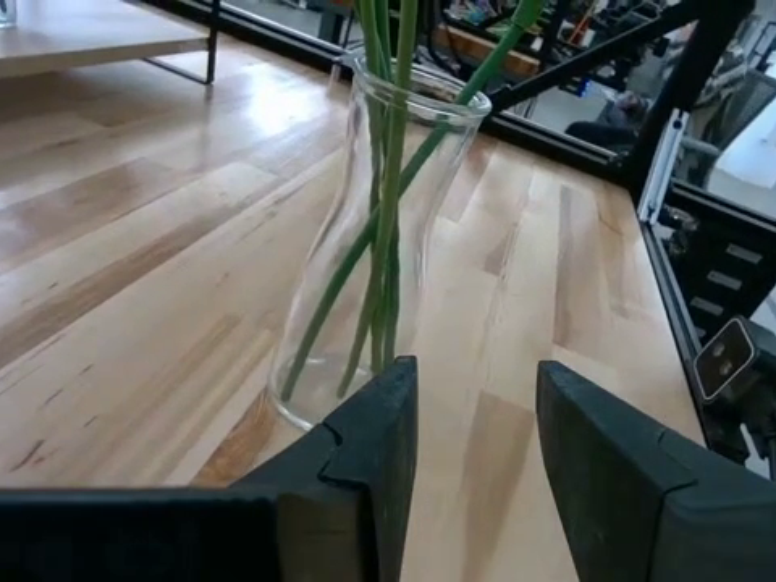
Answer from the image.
| the vase at (330, 356) z-depth | 8 inches |
| hand lateral shift for the vase at (330, 356) | left 2 inches |
